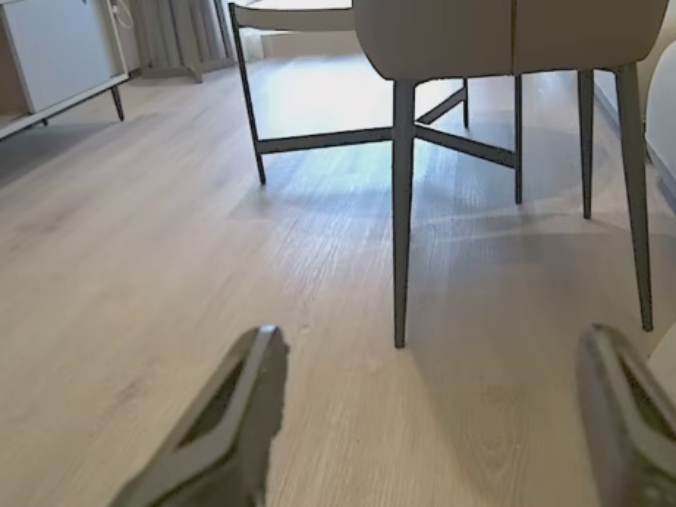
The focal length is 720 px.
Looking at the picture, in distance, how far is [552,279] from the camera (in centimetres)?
125.2

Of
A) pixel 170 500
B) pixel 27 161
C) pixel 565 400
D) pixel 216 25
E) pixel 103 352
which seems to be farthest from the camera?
pixel 216 25

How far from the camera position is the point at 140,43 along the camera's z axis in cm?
363.5

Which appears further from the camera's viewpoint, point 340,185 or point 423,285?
point 340,185

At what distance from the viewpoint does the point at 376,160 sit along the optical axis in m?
2.034

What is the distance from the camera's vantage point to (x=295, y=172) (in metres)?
2.036

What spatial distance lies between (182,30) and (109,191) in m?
1.713

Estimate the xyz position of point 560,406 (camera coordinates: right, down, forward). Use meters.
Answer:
(0.295, 0.203, 0.938)

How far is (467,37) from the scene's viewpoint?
0.927 meters

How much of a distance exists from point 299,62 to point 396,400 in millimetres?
2838

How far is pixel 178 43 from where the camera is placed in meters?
3.595

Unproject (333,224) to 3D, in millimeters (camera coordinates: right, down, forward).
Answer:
(-6, -64, 1644)

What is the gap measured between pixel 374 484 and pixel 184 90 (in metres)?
2.758

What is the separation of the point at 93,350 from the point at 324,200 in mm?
704

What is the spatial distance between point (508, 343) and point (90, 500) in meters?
0.602

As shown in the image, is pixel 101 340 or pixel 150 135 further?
pixel 150 135

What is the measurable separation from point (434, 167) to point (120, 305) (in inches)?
33.93

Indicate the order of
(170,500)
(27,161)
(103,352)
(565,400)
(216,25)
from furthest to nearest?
(216,25), (27,161), (103,352), (565,400), (170,500)

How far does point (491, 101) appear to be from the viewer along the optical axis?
228.8 cm

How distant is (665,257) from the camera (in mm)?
1264

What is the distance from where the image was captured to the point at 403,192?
1.084 metres

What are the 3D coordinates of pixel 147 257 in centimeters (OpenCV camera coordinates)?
(-40.4, 0.7, 162.3)

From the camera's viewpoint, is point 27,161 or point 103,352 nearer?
point 103,352
